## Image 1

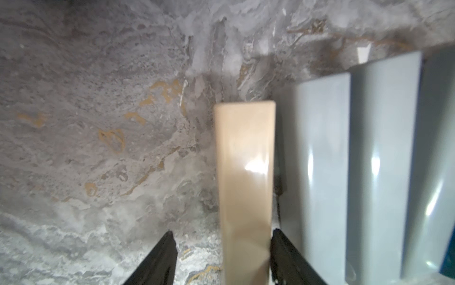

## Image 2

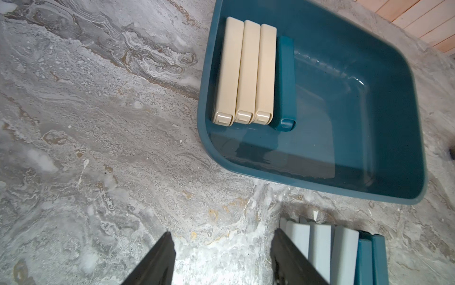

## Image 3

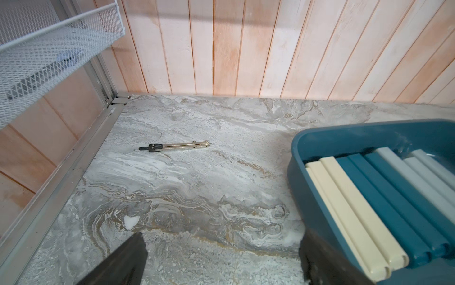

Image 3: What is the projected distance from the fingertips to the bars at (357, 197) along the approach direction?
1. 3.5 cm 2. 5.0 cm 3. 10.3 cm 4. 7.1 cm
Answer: 3. 10.3 cm
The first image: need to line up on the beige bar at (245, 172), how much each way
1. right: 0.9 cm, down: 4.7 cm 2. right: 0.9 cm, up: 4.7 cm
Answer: 2. right: 0.9 cm, up: 4.7 cm
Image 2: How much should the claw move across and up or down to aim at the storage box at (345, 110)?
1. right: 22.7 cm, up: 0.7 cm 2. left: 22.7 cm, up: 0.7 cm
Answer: 1. right: 22.7 cm, up: 0.7 cm
